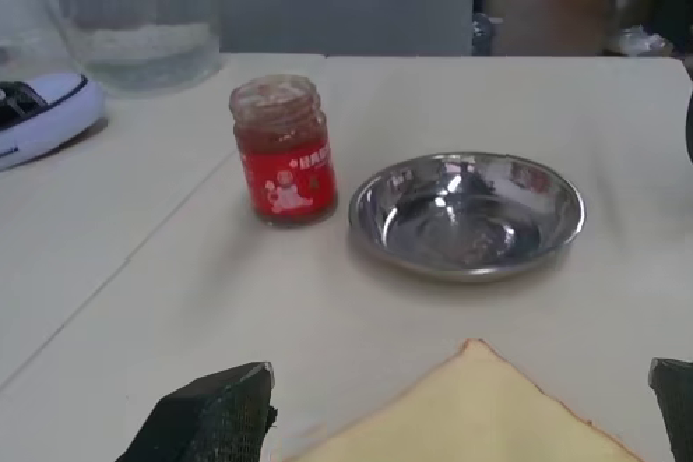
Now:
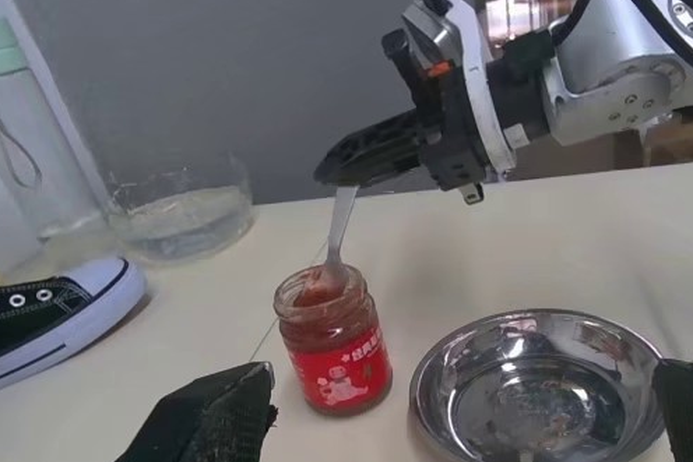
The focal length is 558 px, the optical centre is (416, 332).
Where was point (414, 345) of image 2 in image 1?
[362, 179]
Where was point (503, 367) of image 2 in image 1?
[439, 200]
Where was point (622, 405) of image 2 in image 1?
[538, 236]
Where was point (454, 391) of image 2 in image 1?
[393, 210]
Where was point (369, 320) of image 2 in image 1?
[319, 132]
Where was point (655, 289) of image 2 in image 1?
[593, 155]
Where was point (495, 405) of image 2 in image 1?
[427, 227]
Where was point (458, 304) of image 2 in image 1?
[410, 151]
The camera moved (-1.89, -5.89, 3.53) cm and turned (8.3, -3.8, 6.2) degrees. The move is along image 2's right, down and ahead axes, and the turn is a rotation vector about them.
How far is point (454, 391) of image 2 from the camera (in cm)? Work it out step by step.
Match in image 1: (393, 210)
Lens distortion: small
Corrected for the turn = (393, 210) rotated by (-8.3, 3.8, -6.2) degrees = (422, 294)
Shift in y = 294 − 391 = -97 px
Pixels from centre = 294 − 332 = -38 px
Depth = (focal length × move down − pixels from centre × move ahead) / shift = (558 × (-5.89) − (-38) × 3.53) / (-97) = (-3286.62 − (-134.14)) / (-97) = -3152.48 / (-97) = 32.5 cm
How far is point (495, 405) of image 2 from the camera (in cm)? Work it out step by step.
Match in image 1: (427, 227)
Lens distortion: small
Corrected for the turn = (427, 227) rotated by (-8.3, 3.8, -6.2) degrees = (457, 306)
Shift in y = 306 − 405 = -99 px
Pixels from centre = 306 − 332 = -26 px
Depth = (focal length × move down − pixels from centre × move ahead) / shift = (558 × (-5.89) − (-26) × 3.53) / (-99) = (-3286.62 − (-91.78)) / (-99) = -3194.84 / (-99) = 32.3 cm
